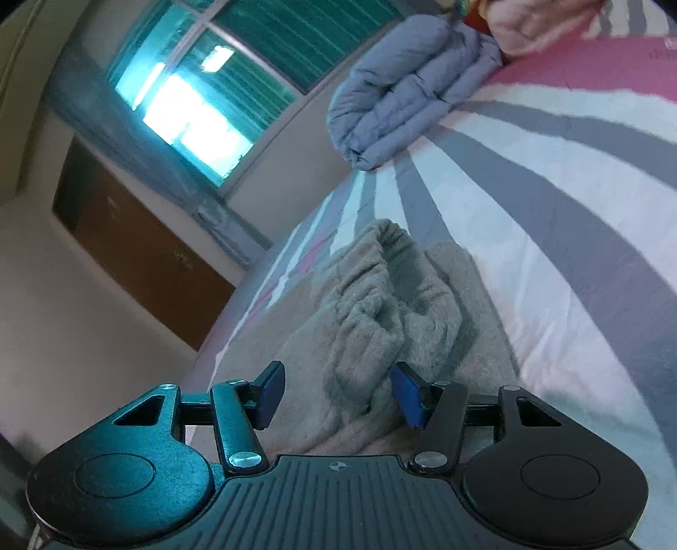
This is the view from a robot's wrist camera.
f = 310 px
Input: If I'm looking through this camera, how far away is the spot at pixel column 174, row 210? Use inches.
Output: 72.6 inches.
Input: Which is closer: the spot at pixel column 485, row 232, the spot at pixel column 480, row 114?
Output: The spot at pixel column 485, row 232.
Input: Range to the spot at pixel column 193, row 194? Use inches.
Output: 65.1 inches.
Input: Of the spot at pixel column 149, row 125 and the spot at pixel column 422, row 196, which is a longer way from the camera?
Output: The spot at pixel column 149, row 125.
Input: is the spot at pixel column 443, row 161 further away than 10 inches from cam
True or false?
Output: True.
